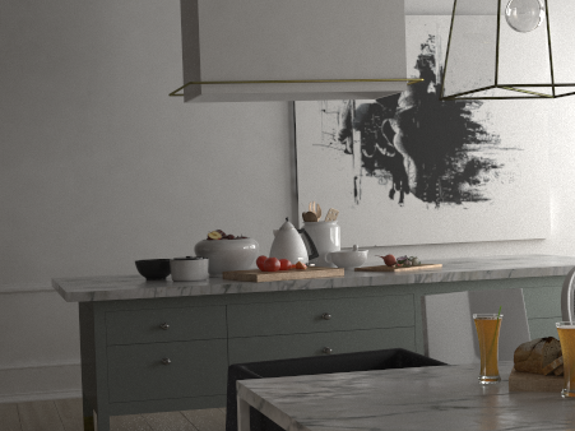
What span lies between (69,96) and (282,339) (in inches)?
89.8

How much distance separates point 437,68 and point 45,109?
2256mm

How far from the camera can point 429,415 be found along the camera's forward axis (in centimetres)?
237

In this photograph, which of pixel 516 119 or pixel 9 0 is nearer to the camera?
pixel 9 0

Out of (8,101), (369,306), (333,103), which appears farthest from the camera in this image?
(333,103)

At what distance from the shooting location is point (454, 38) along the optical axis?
271 centimetres

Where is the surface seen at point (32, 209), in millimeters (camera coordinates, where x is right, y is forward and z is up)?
(-1373, 6025, 31)

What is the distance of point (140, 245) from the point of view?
618 cm

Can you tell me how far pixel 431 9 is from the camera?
6.63m

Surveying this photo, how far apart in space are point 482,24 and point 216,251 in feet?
7.40

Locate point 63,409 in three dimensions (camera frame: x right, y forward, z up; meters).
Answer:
(-1.15, 5.71, -0.99)

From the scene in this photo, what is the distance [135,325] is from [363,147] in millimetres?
2524

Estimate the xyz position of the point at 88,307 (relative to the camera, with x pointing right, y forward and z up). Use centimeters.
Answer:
(-79, 447, -37)

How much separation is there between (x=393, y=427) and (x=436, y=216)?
14.5 ft

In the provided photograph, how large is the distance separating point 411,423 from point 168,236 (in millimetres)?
4052

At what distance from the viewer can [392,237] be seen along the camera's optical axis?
6530mm

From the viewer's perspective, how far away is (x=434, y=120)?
260 inches

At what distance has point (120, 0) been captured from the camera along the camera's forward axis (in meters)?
6.14

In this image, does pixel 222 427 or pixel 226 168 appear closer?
pixel 222 427

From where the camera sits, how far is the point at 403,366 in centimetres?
330

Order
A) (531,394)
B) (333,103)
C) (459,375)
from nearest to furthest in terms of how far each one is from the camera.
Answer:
(531,394)
(459,375)
(333,103)

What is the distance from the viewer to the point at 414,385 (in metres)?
2.74
